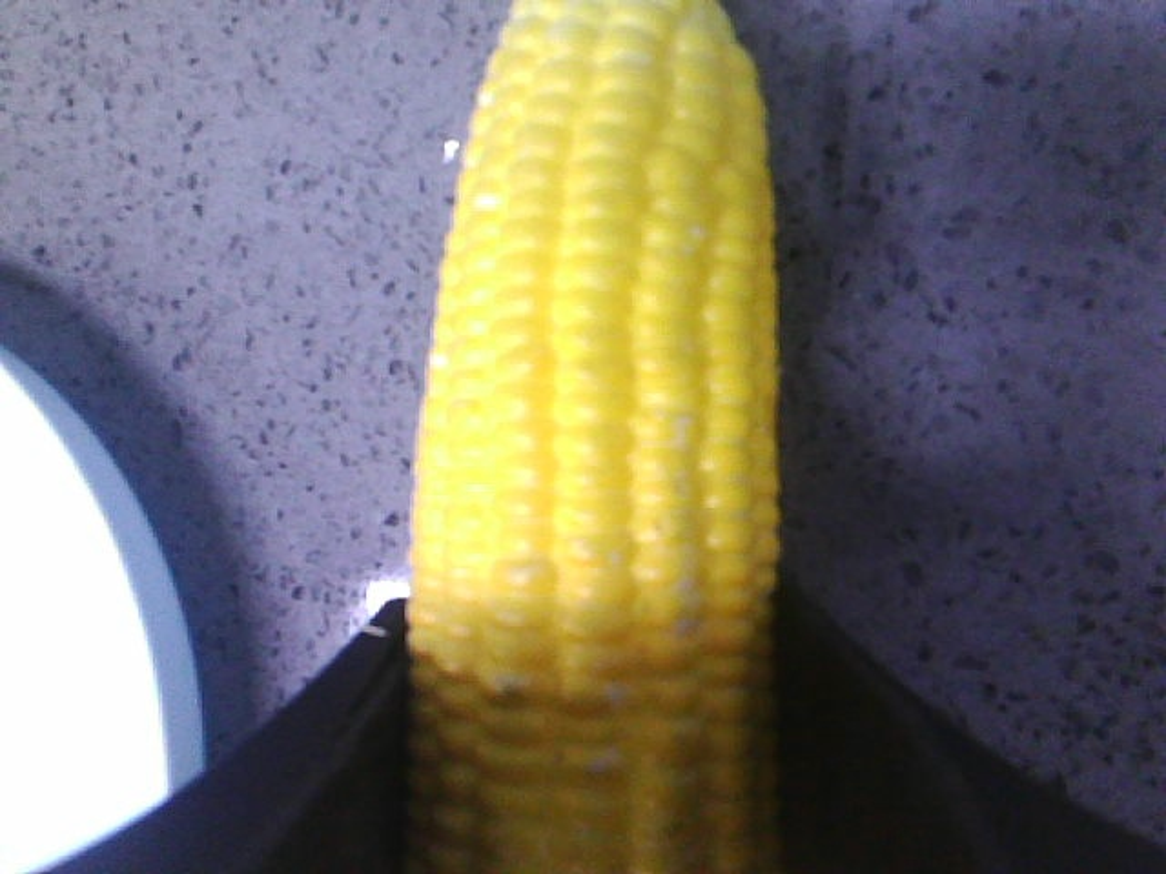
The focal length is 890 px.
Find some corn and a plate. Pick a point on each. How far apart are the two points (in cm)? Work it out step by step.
Corn: at (596, 496), depth ≈ 9.1 cm
Plate: at (99, 687), depth ≈ 16.5 cm
Gap in the image plane ≈ 9.8 cm
Depth gap = 16.5 - 9.1 = 7.4 cm
Distance = √(gap in the image plane² + depth gap²) = √(9.8² + 7.4²) = 12.3 cm
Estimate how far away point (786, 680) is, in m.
0.10
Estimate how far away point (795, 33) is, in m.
0.14
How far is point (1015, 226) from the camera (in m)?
0.13
